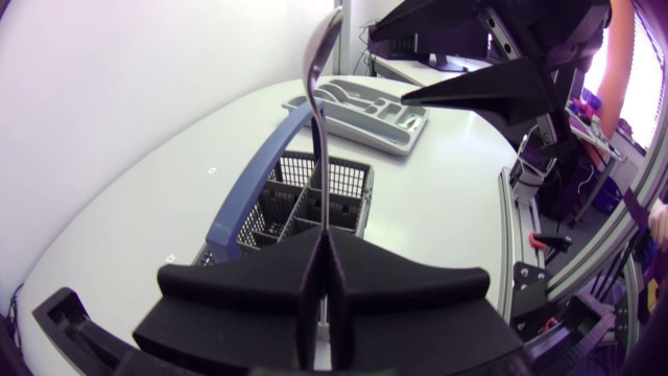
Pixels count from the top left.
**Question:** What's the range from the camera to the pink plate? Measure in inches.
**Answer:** I don't see a pink plate.

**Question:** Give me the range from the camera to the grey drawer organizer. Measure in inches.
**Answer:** Looking through the camera, the grey drawer organizer is about 24.0 inches away.

